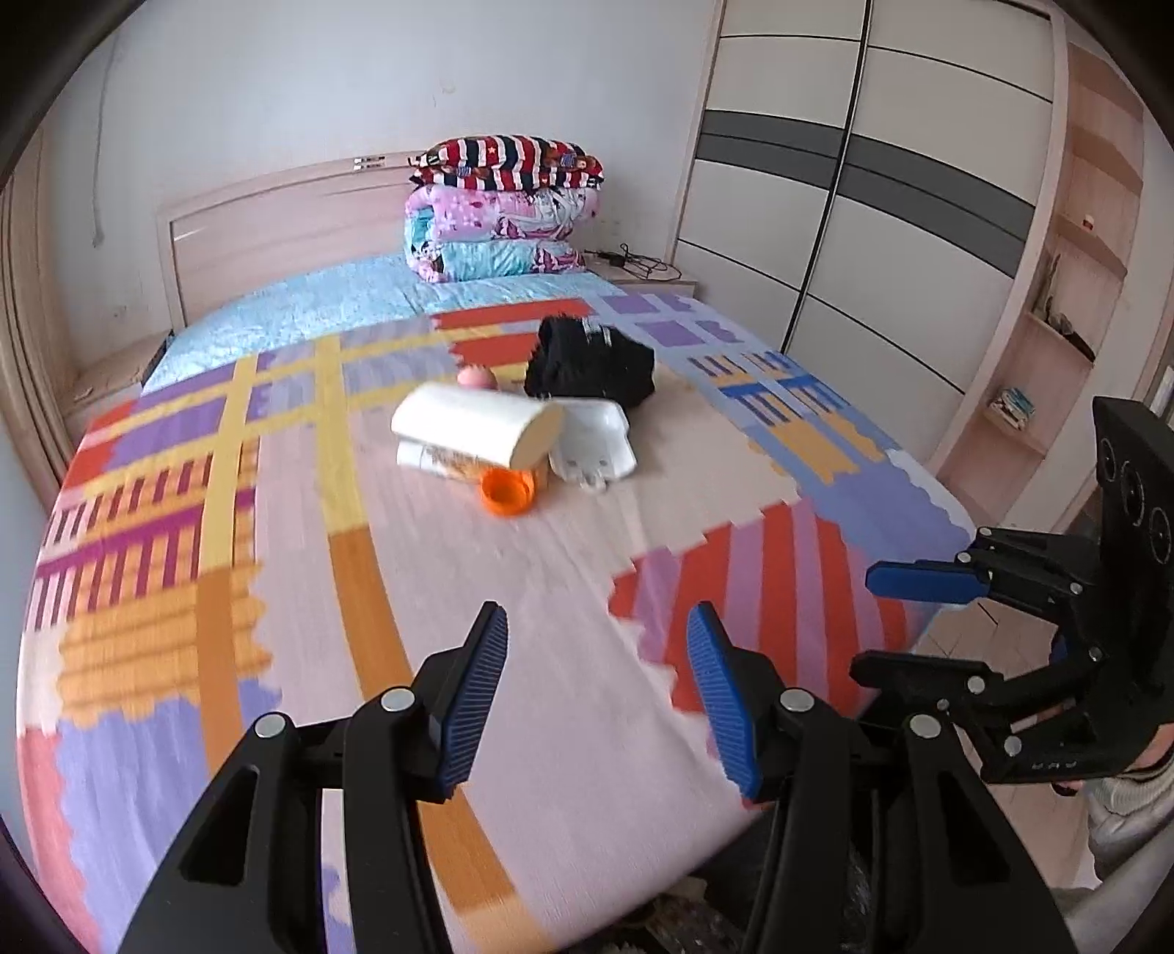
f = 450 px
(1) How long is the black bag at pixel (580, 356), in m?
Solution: Approx. 0.088 m
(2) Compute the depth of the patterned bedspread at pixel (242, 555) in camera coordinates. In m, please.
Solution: Approx. 0.196 m
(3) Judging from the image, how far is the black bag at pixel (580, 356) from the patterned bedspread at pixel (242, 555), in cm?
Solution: Approx. 24.2 cm
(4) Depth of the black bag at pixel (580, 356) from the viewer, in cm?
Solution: Approx. 27.9 cm
